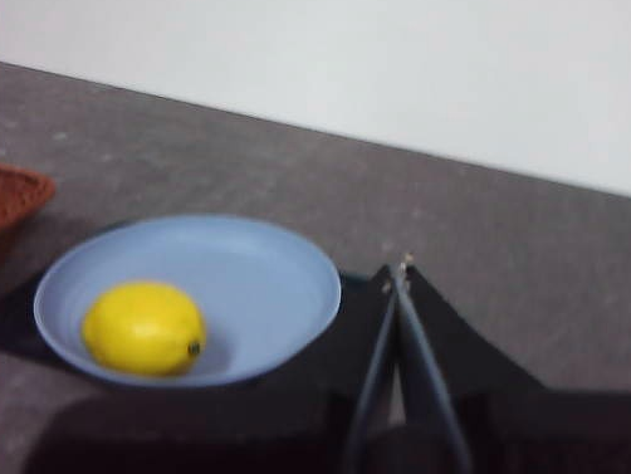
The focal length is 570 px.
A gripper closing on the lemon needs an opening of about 7.0 centimetres.
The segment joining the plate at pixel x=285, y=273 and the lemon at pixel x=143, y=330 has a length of 14.8 centimetres.
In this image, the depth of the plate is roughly 46.1 centimetres.
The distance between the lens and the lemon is 32.3 centimetres.
